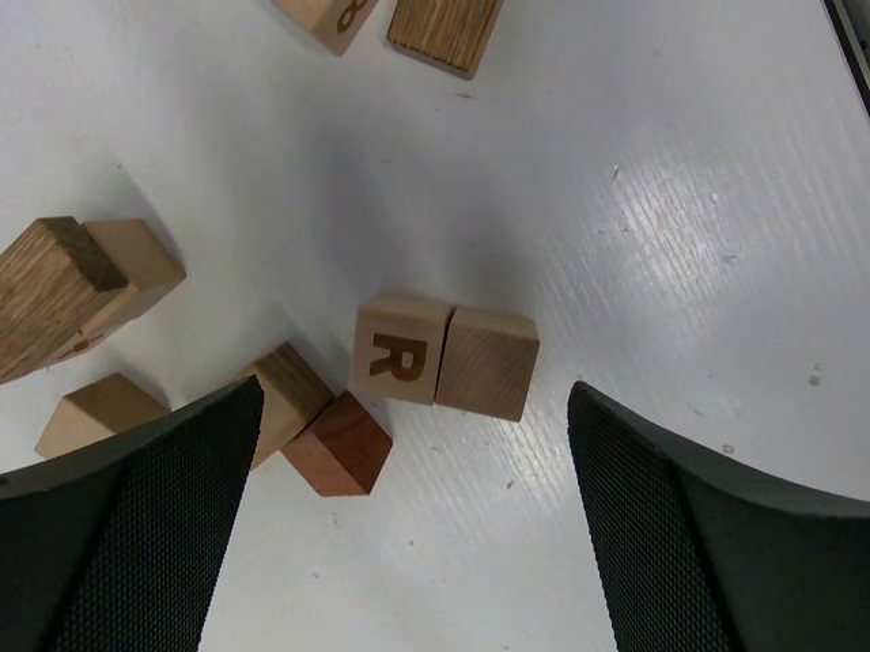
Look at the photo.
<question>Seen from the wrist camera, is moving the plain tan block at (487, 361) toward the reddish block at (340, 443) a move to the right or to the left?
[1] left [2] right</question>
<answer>[1]</answer>
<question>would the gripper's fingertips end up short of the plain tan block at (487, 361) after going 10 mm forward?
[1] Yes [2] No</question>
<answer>[1]</answer>
